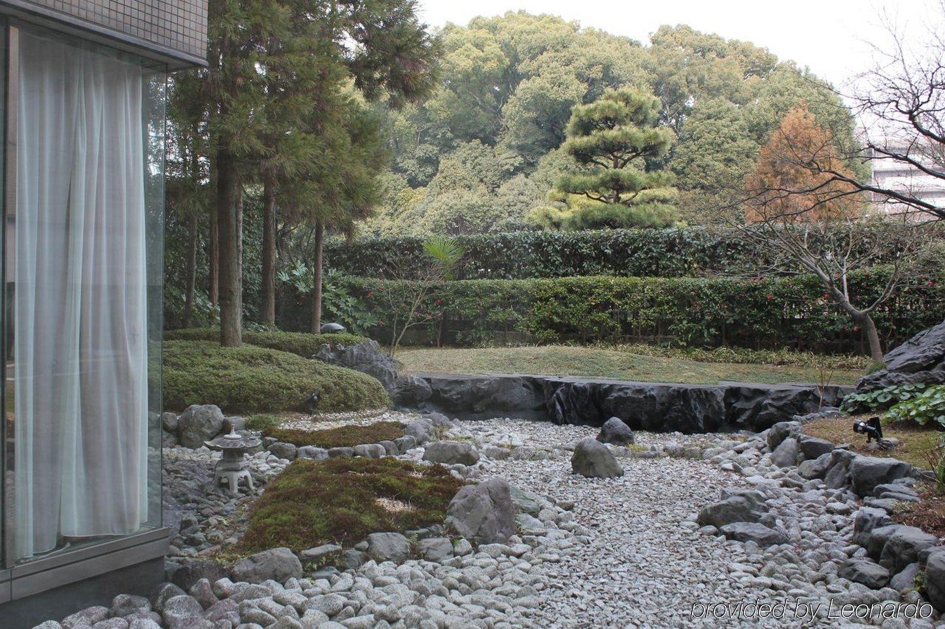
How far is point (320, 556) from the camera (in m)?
3.03
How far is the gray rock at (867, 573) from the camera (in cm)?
301.2
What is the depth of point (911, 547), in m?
2.99
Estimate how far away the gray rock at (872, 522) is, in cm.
338.9
